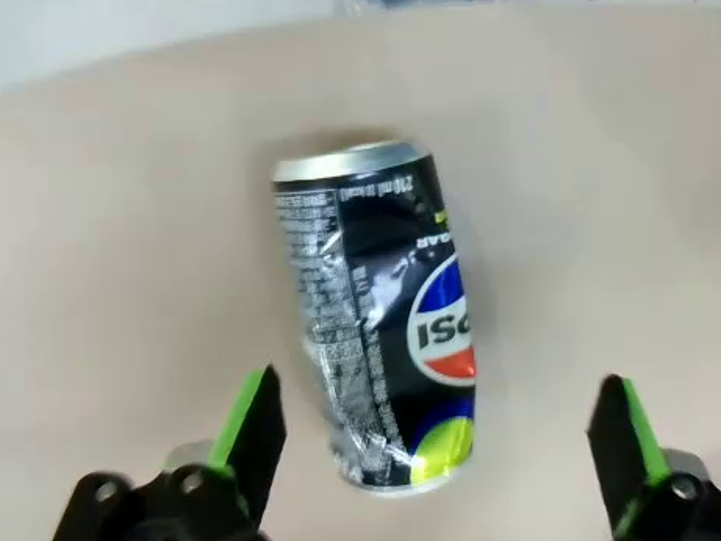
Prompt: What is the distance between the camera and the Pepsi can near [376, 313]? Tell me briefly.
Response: Around 17 cm.

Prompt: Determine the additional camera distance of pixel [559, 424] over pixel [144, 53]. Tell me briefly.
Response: Looks like 5 cm.

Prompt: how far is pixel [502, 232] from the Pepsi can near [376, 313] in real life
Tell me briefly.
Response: Straight line: 7 cm.

